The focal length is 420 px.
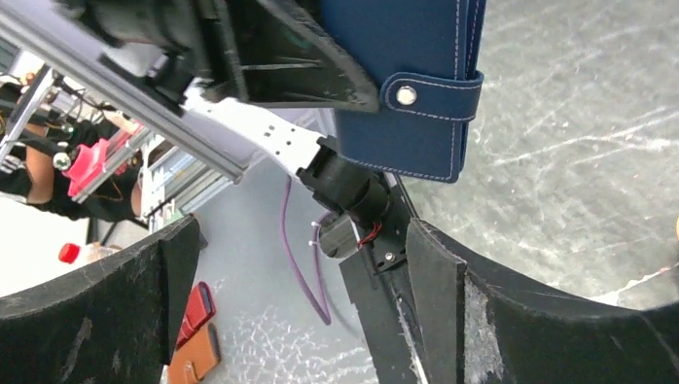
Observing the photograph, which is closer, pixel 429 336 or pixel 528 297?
pixel 528 297

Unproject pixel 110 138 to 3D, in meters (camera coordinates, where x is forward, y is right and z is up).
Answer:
(1.323, -0.744, 0.174)

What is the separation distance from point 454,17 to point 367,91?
2.19 inches

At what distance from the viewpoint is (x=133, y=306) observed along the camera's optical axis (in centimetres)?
9.5

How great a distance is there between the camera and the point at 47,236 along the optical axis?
2.360 meters

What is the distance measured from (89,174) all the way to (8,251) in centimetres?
147.0

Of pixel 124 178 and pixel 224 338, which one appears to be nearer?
pixel 224 338

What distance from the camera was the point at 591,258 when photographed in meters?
0.438

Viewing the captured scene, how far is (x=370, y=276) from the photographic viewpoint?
57.0cm

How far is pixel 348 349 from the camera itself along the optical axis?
54.1 cm

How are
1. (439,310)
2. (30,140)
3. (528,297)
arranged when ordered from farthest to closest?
(30,140) > (439,310) > (528,297)

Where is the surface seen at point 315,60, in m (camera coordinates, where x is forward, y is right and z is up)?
(0.218, -0.013, 0.069)

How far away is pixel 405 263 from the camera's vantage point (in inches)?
21.75

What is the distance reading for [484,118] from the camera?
1.929 feet

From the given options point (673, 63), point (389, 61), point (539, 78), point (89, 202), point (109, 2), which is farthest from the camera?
point (89, 202)

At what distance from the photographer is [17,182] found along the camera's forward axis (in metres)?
1.244

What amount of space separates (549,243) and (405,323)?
18.5 centimetres

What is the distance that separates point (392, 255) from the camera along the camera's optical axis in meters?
0.557

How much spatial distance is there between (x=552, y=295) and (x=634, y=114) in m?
0.501

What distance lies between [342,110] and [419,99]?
48 millimetres

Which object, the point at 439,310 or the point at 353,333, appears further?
the point at 353,333

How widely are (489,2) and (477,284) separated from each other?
714 mm

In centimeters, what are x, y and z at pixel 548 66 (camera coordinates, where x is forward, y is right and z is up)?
(56.7, 27.8, 16.8)
